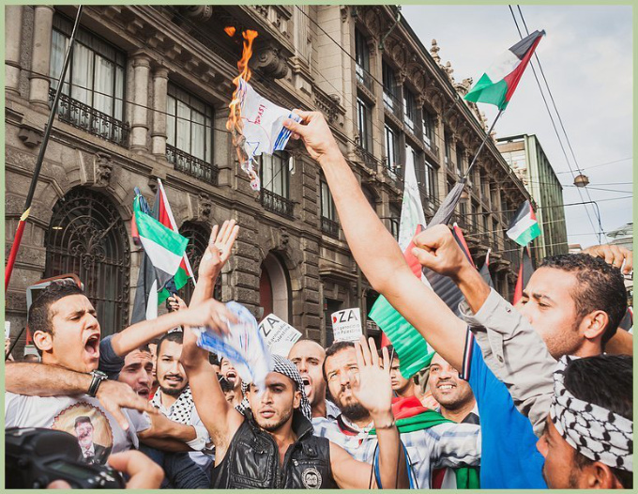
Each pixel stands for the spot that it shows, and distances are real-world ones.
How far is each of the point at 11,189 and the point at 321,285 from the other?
9.85 meters

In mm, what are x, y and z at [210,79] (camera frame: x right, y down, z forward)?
(-2606, -4028, 13266)

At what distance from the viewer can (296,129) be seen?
239 centimetres

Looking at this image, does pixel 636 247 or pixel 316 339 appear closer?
pixel 636 247

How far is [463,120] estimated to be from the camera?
33.3m

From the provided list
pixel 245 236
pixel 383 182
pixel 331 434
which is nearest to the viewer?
pixel 331 434

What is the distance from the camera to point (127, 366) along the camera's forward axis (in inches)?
157

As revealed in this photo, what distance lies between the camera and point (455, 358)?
6.39 feet

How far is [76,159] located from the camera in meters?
9.71

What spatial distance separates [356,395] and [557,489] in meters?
0.91

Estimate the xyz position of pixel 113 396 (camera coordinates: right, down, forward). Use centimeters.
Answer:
(-89, 65, 239)

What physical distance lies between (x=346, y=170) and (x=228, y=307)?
832mm

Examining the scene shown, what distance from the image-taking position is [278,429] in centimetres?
301

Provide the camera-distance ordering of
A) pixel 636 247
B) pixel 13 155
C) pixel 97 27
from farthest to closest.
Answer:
1. pixel 97 27
2. pixel 13 155
3. pixel 636 247

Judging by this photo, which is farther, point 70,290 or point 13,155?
point 13,155

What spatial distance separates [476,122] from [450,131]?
11.5 ft

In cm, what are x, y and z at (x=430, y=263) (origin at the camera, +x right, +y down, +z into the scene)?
(38, 6, 189)

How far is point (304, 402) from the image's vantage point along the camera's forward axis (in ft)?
11.1

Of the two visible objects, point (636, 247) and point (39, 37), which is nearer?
point (636, 247)

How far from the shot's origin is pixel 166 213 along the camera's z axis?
7.93 meters

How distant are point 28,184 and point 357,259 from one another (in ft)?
27.2

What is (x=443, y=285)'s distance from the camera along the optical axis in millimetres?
4684

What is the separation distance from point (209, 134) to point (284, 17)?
5023mm
